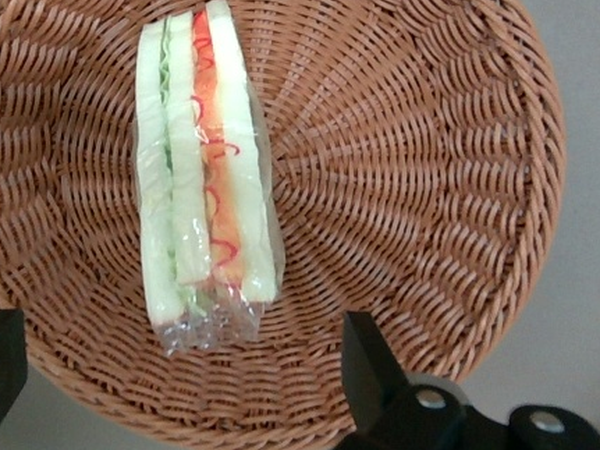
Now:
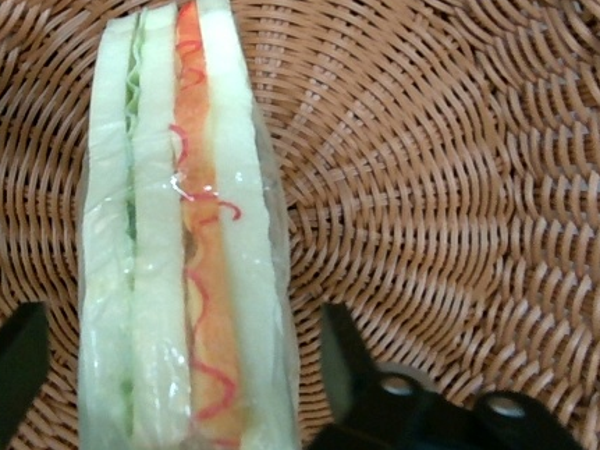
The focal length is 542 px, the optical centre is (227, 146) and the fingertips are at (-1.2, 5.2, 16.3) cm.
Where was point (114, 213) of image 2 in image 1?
[158, 153]
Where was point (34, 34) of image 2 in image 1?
[88, 36]
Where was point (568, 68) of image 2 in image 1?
[474, 49]
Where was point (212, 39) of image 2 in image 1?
[218, 37]
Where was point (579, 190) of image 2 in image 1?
[490, 137]
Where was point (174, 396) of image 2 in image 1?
[200, 251]
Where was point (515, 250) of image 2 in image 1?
[452, 187]
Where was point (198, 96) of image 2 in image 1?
[210, 76]
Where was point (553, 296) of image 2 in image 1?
[476, 217]
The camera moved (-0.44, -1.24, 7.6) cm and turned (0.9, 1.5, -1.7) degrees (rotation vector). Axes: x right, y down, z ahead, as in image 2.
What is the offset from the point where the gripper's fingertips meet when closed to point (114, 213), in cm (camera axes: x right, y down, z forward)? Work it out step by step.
Same point in image 1: (158, 153)
Lens distortion: small
With the camera's turn undone = (158, 153) rotated by (-0.9, -1.5, 1.7) degrees = (143, 159)
Parallax in y = 159 − 213 = -54 px
Pixels from centre = 159 − 146 = 13 px
Depth = (focal length × move down − pixels from centre × move ahead) ÷ parallax = (542 × (-1.24) − 13 × 7.6) ÷ (-54) = (-672.08 − 98.8) ÷ (-54) = -770.88 ÷ (-54) = 14.3 cm
Right of the camera = (x − centre x) × depth ÷ focal length = (114 − 227) × 14.3 ÷ 542 = -3.0 cm
Down from the camera = (y − centre y) × depth ÷ focal length = (213 − 146) × 14.3 ÷ 542 = 1.8 cm
Offset = (right, down, depth) − fingertips = (-3.0, 1.8, 14.3) − (-1.2, 5.2, 16.3) = (-1.8, -3.4, -2.0) cm
Would the fingertips close on that exact spot? no
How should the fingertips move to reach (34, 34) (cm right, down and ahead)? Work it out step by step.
Same point in image 1: (88, 36)
Lens distortion: small
With the camera's turn undone = (88, 36) rotated by (-0.9, -1.5, 1.7) degrees = (76, 40)
Parallax in x = 76 − 34 = 42 px
Pixels from centre = 76 − 227 = -151 px
Depth = (focal length × move right − pixels from centre × move ahead) ÷ parallax = (542 × (-0.44) − (-151) × 7.6) ÷ 42 = (-238.48 − (-1147.6)) ÷ 42 = 909.12 ÷ 42 = 21.6 cm
Right of the camera = (x − centre x) × depth ÷ focal length = (34 − 227) × 21.6 ÷ 542 = -7.7 cm
Down from the camera = (y − centre y) × depth ÷ focal length = (34 − 146) × 21.6 ÷ 542 = -4.5 cm
Offset = (right, down, depth) − fingertips = (-7.7, -4.5, 21.6) − (-1.2, 5.2, 16.3) = (-6.5, -9.7, 5.3) cm
Would the fingertips close on that exact spot? no
